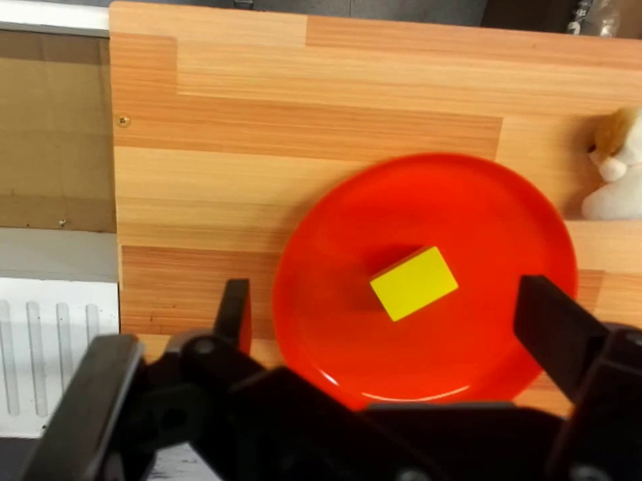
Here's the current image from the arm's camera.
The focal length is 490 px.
Q: Is the yellow block @ (414, 284)'s width under 20 mm? Answer yes or no.
A: no
Q: Estimate the physical length of the yellow block @ (414, 284) from the picture. [mm]
A: My estimate is 46 mm.
Q: Looking at this photo, what's the depth of the orange-red round dish @ (477, 206)? [mm]
A: Its depth is about 301 mm.
